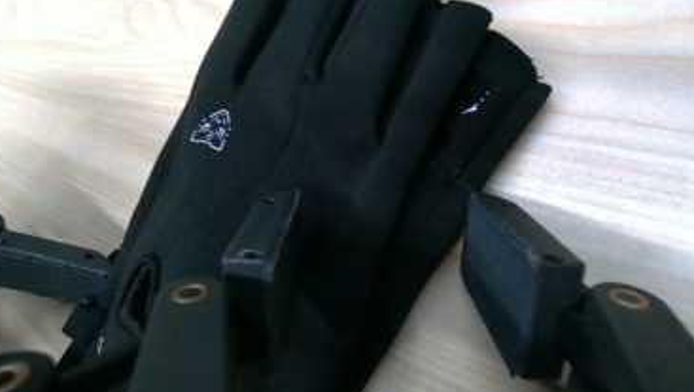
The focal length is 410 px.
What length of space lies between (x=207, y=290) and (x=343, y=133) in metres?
0.055

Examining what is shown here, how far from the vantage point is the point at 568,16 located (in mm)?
119

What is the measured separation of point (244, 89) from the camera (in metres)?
0.128

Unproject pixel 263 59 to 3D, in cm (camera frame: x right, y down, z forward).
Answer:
(-2.7, -4.4, 13.3)

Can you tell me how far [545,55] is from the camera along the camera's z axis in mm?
119

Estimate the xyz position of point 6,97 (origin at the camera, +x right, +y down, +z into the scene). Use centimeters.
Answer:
(-21.0, -6.1, 24.8)

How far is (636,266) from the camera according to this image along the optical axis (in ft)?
0.312

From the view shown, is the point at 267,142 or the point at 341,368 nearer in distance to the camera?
the point at 341,368

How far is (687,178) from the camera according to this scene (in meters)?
0.096

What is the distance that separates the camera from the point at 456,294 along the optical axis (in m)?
0.110

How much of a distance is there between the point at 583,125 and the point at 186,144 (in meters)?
0.115

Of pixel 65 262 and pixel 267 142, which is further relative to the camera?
pixel 65 262

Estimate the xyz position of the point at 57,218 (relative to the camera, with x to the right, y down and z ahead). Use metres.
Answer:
(-0.136, 0.011, 0.190)

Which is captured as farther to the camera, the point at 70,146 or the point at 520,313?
the point at 70,146

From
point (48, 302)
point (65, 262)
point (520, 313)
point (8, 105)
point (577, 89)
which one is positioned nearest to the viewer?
point (520, 313)

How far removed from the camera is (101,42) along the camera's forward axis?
0.728 feet

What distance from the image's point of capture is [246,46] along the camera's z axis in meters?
0.137

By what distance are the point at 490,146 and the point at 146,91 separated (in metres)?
0.161

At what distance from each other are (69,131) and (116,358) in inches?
7.56

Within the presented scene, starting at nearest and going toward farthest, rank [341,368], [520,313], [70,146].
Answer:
[520,313], [341,368], [70,146]

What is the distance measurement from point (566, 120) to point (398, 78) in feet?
0.154

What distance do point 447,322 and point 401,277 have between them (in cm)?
2.1

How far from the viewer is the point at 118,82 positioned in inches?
8.02
